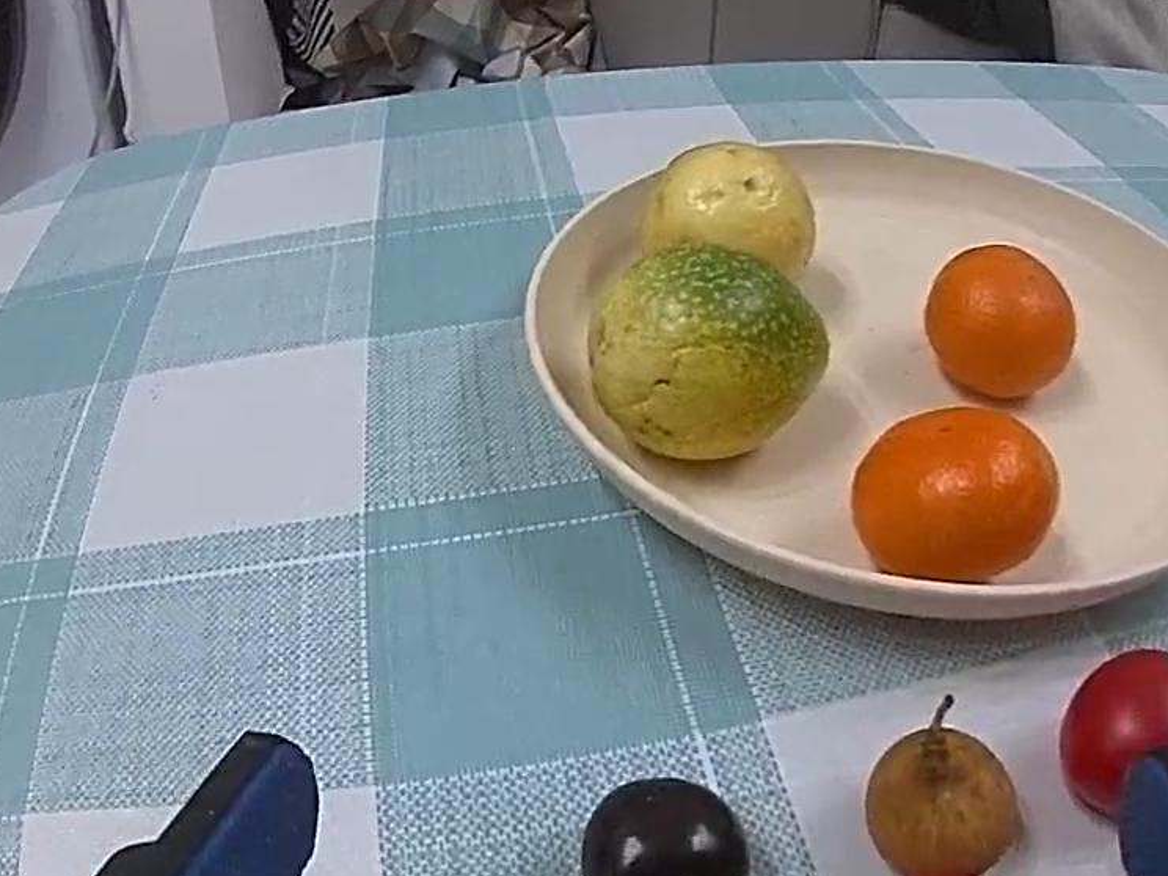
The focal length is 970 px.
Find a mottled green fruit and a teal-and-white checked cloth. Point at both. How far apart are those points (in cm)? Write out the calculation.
Mottled green fruit: at (704, 346), depth ~ 19.6 cm
Teal-and-white checked cloth: at (206, 452), depth ~ 22.6 cm
Difference across the image ~ 13.1 cm
Depth difference = 22.6 - 19.6 = 3.0 cm
Straight-line distance = sqrt(difference across the image**2 + depth difference**2) = sqrt(13.1**2 + 3.0**2) = 13.4 cm
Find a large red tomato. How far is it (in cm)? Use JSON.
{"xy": [1148, 700], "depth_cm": 15.2}
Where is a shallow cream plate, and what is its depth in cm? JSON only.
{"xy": [1165, 418], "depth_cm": 24.5}
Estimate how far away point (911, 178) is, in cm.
31.0
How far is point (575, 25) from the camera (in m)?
1.392
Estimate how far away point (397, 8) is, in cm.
129.3
